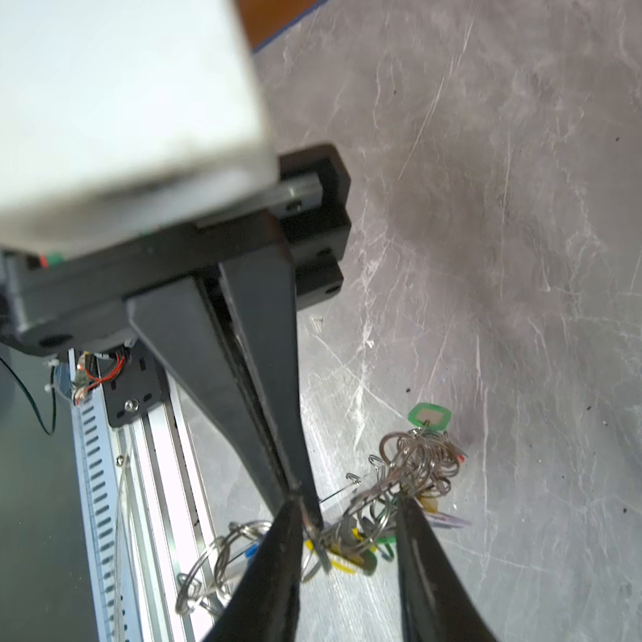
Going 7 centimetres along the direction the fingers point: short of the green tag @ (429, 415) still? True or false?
true
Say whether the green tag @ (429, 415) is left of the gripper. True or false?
false
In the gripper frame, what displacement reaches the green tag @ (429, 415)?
6.8 centimetres right, 11.5 centimetres down, 16.3 centimetres forward
